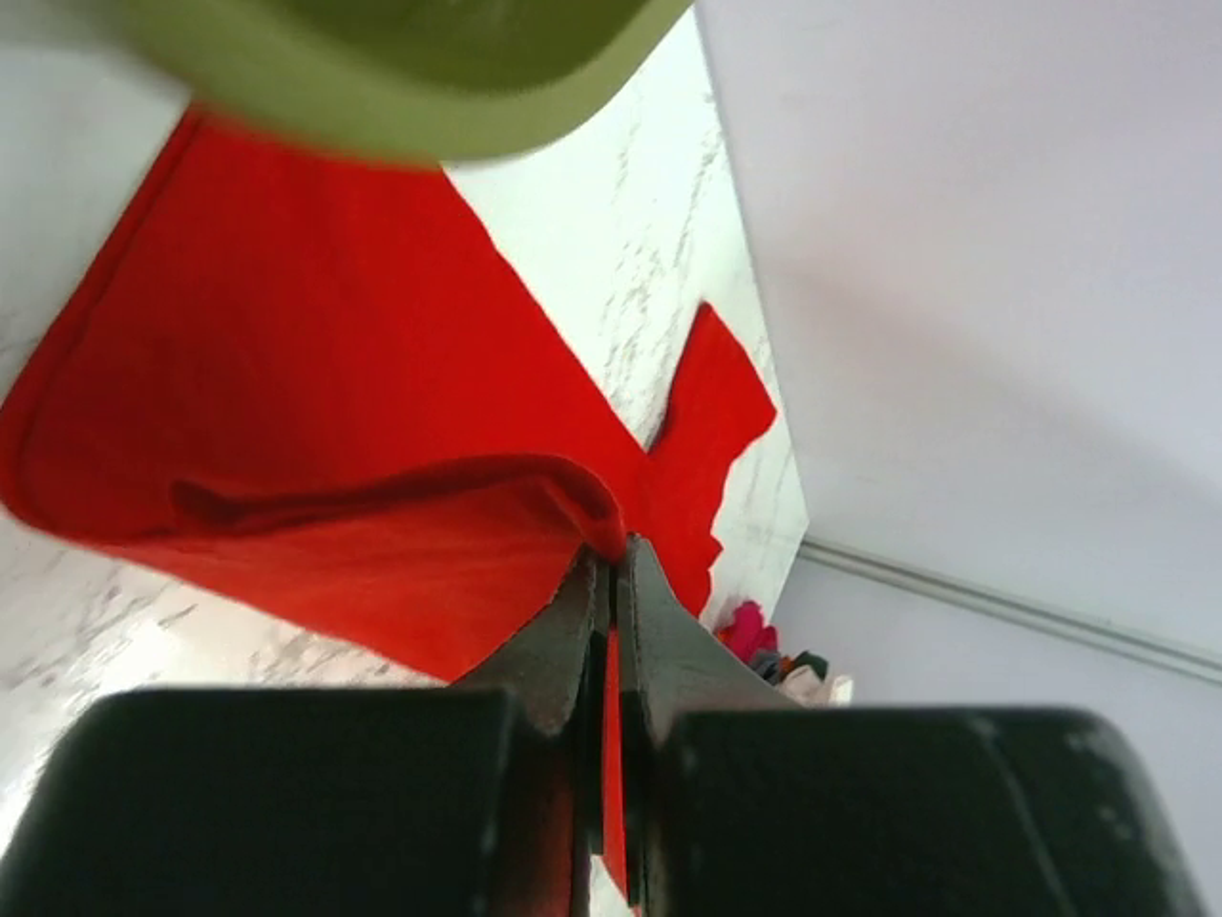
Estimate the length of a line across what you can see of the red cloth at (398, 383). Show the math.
Actual size ~ 19.0 cm
Opposite edges: (308, 626), (465, 204)
Size in pixels = sqrt((465 - 308)**2 + (626 - 204)**2) = 450 px
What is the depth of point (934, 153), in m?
0.47
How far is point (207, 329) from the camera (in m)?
0.24
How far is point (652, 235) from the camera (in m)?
0.48
